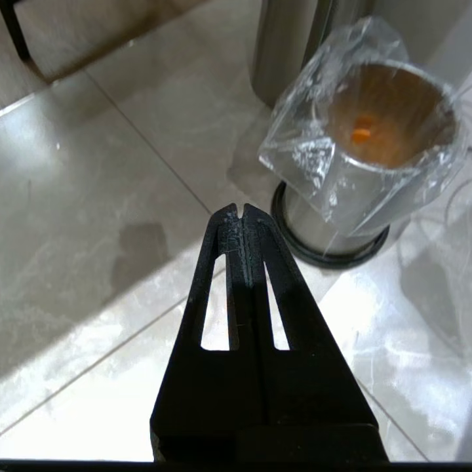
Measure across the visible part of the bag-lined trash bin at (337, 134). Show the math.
True size ≈ 23.3 cm
Opposite edges: (290, 86), (413, 211)
Size in the image = √((413 − 290)² + (211 − 86)²) = 175 px
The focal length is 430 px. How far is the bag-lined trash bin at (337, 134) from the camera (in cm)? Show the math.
Depth = focal length × true size / size in the image = 430 × 23.3 / 175 = 57.3 cm
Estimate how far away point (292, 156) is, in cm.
58.9
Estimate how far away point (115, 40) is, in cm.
113.2
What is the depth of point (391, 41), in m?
0.635
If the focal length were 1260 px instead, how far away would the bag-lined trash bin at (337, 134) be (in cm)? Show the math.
Depth = focal length × true size / size in the image = 1260 × 23.3 / 175 = 167.8 cm
